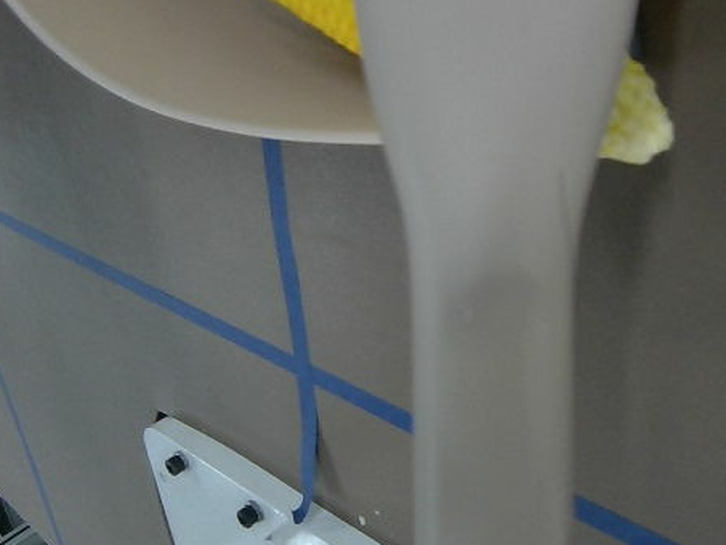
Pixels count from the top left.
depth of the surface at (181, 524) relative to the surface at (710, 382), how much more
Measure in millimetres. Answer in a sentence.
That's about 266mm.
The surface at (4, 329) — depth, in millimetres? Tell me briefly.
Close to 594mm.
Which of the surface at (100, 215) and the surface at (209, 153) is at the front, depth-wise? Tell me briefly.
Going with the surface at (209, 153).
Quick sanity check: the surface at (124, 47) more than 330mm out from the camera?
No.
